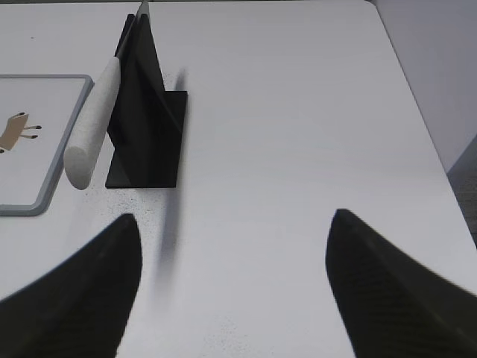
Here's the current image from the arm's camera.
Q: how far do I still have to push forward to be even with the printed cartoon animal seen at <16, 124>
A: about 34.1 cm
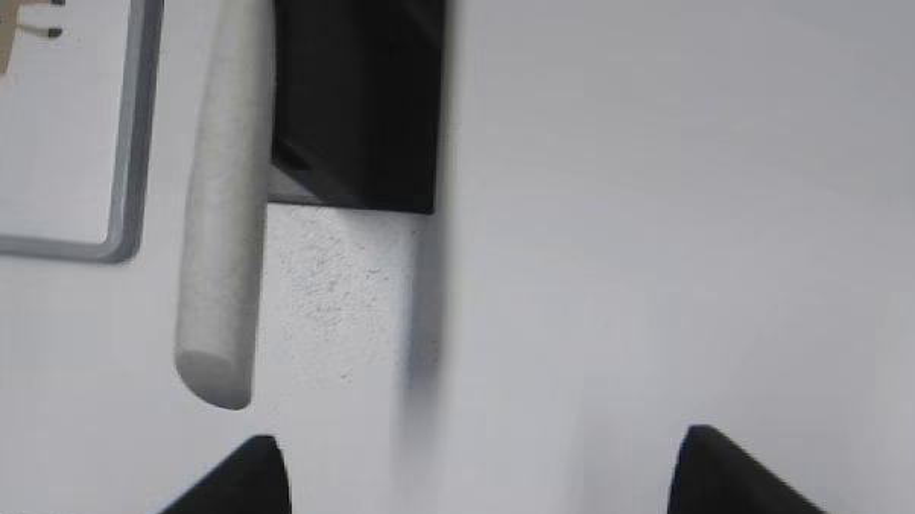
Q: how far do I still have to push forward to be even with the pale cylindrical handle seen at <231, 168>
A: about 10.1 cm
